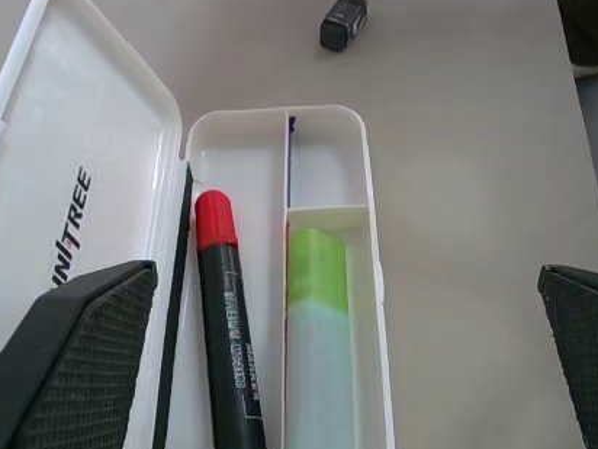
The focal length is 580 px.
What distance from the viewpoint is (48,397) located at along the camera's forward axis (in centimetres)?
6.3

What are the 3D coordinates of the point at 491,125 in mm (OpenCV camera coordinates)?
(95, -49, 282)

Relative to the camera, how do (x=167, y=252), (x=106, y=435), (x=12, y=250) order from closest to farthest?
(x=106, y=435) < (x=12, y=250) < (x=167, y=252)

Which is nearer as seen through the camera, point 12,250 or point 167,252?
point 12,250

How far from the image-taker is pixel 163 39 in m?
0.341

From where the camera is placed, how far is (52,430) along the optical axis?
6.3cm

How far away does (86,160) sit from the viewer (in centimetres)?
21.2

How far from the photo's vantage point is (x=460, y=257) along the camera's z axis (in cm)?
24.4

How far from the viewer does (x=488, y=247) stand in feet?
0.803

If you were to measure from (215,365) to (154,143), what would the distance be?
0.107m

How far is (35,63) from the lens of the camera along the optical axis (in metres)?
0.194

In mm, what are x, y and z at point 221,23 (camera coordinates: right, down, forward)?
(-46, -119, 345)

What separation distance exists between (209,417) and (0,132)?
4.79 inches

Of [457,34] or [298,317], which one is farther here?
[457,34]

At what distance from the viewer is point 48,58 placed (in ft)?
0.661

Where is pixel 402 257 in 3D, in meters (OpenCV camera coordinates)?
(0.045, 0.015, 0.247)

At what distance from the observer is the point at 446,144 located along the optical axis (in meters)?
0.278

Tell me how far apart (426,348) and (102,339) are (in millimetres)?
167

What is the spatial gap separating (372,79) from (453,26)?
2.42 inches

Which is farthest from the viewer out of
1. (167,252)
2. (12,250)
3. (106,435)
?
(167,252)

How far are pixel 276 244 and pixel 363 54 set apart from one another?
13.0 centimetres

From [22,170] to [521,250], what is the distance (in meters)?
0.194

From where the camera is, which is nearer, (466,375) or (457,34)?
(466,375)
